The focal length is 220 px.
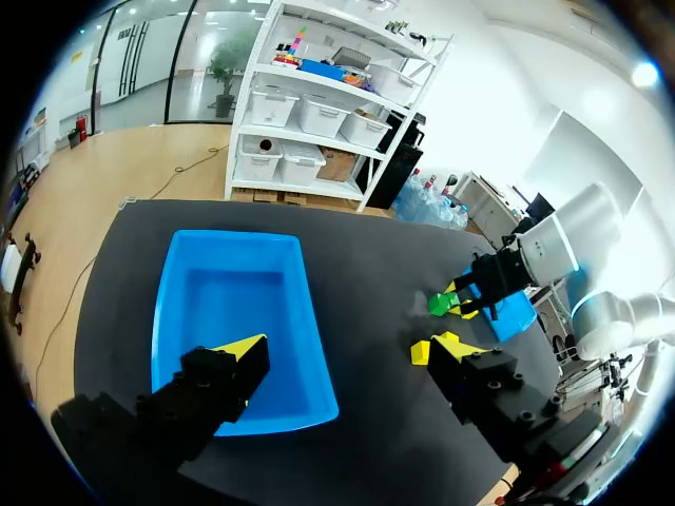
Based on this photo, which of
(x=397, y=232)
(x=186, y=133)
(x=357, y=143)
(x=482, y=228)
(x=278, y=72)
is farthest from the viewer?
(x=482, y=228)

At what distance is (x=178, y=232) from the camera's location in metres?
0.216

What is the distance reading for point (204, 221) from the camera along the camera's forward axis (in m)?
0.325

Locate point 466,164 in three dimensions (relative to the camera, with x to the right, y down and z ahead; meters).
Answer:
(1.545, -1.207, 2.412)

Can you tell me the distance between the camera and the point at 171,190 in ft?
3.881

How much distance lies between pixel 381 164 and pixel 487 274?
4.851ft

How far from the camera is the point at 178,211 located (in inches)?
12.31

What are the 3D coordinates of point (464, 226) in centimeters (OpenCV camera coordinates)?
(108.9, -29.5, 185.7)

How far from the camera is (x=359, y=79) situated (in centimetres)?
113.5

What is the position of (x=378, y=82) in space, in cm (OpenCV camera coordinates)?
(20.6, -118.9, 115.5)

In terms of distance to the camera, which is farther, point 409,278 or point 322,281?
point 409,278

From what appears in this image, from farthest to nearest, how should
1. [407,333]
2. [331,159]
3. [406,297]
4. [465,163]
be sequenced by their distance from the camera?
1. [465,163]
2. [331,159]
3. [406,297]
4. [407,333]

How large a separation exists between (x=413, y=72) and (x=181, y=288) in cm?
200.9

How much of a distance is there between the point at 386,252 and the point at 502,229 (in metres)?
2.768

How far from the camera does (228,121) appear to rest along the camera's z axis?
217.0 cm

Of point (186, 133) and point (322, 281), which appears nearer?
point (322, 281)

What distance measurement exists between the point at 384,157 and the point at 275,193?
85.8 centimetres

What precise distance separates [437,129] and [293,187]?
170.0 centimetres

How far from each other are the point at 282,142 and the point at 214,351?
164.0cm

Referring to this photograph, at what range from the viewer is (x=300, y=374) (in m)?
0.236

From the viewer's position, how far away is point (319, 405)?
188 mm

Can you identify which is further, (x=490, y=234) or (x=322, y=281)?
(x=490, y=234)

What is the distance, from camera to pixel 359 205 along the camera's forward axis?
6.124 ft
